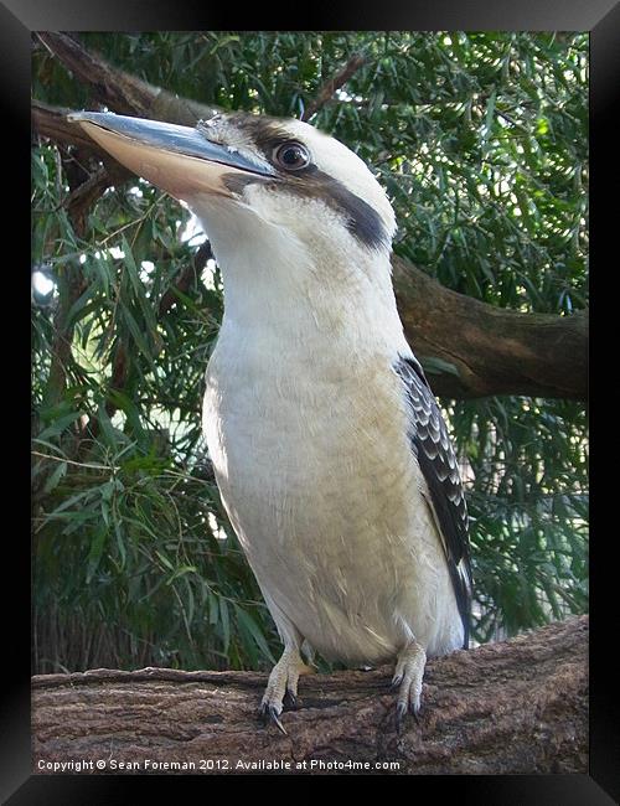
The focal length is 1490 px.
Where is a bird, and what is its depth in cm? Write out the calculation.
Location: (318, 399)
Endpoints: (233, 112), (402, 722)
Span in the image = sqrt((402 - 233)**2 + (722 - 112)**2) = 633 px
Real span ~ 25.0 cm
Distance = focal length * real span / span in the image = 1490 * 25.0 / 633 = 58.8 cm
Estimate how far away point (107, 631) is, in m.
0.620
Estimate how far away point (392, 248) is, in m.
0.612
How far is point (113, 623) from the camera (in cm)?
62.0
